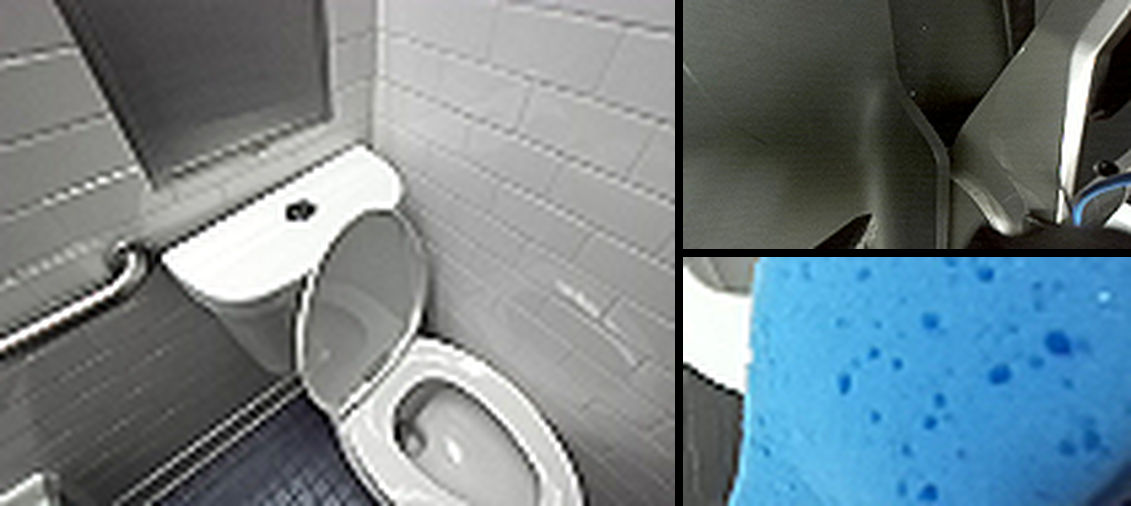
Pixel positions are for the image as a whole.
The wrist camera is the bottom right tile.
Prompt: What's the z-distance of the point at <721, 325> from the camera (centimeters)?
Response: Its depth is about 35.9 cm.

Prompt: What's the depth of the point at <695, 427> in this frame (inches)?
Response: 36.3 in from the camera.

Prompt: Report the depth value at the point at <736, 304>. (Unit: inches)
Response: I'd estimate 13.4 in.

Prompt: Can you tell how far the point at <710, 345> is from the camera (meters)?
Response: I'd say 0.374 m.

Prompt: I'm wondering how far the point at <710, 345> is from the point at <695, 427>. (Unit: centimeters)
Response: I get 63.3 cm.

